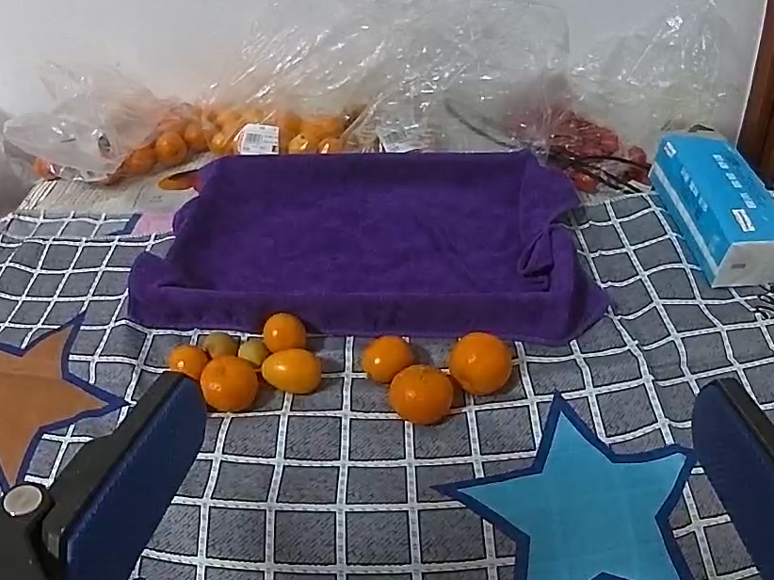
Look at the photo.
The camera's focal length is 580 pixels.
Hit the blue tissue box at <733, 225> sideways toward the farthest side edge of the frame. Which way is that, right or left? Left.
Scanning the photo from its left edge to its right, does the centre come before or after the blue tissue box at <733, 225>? Before.
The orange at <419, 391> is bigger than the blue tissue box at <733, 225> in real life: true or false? False.
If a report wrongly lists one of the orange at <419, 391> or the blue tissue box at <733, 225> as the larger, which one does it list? The orange.
